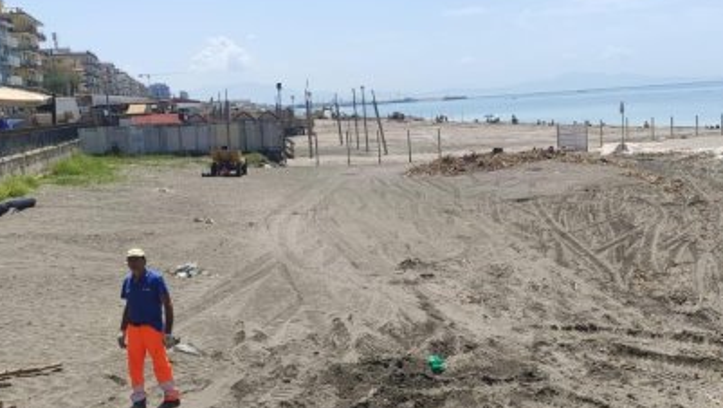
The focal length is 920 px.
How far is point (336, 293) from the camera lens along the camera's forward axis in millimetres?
14679

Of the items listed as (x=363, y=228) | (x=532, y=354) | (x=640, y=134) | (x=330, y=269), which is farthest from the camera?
(x=640, y=134)

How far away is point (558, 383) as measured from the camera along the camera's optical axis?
385 inches

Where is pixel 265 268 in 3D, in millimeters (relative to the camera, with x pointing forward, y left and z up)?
(16715, 1706, -1154)

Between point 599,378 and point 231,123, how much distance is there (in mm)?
40887

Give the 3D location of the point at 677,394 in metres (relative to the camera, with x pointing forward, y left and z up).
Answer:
(9.49, -3.34, -2.01)

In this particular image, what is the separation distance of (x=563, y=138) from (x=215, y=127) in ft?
59.3

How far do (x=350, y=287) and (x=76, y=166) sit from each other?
21.9m

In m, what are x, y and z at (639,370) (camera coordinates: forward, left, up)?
(10.33, -3.18, -1.91)

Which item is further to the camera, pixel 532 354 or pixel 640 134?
pixel 640 134

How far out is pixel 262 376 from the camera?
10.4 m

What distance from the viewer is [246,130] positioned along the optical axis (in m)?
47.7

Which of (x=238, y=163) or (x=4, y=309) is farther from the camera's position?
(x=238, y=163)

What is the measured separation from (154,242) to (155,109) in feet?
166

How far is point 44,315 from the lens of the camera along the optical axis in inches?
517

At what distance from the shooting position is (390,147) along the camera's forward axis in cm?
6101

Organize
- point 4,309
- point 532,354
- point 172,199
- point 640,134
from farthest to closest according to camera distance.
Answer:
point 640,134 > point 172,199 > point 4,309 > point 532,354

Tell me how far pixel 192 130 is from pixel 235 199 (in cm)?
1905

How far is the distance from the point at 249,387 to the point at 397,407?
5.81 feet

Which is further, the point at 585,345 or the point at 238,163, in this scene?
the point at 238,163

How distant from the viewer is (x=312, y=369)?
1059 cm

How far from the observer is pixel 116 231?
823 inches

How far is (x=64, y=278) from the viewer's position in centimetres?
1568
